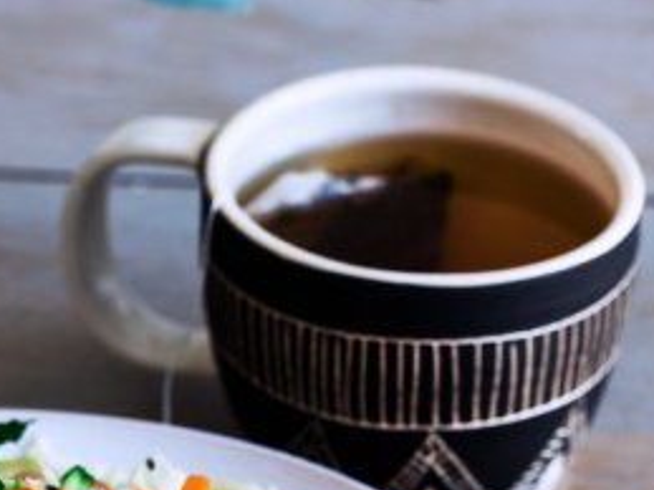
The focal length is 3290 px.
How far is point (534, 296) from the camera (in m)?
0.802
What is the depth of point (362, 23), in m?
1.127
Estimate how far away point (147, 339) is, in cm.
89.4
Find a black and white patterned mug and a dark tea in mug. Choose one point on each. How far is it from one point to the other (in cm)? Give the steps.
Black and white patterned mug: at (387, 279), depth ≈ 80.0 cm
Dark tea in mug: at (428, 205), depth ≈ 85.8 cm
Offset in the image plane ≈ 2.9 cm
Depth offset = 85.8 - 80.0 = 5.8 cm
Total distance = √(offset in the image plane² + depth offset²) = √(2.9² + 5.8²) = 6.5 cm
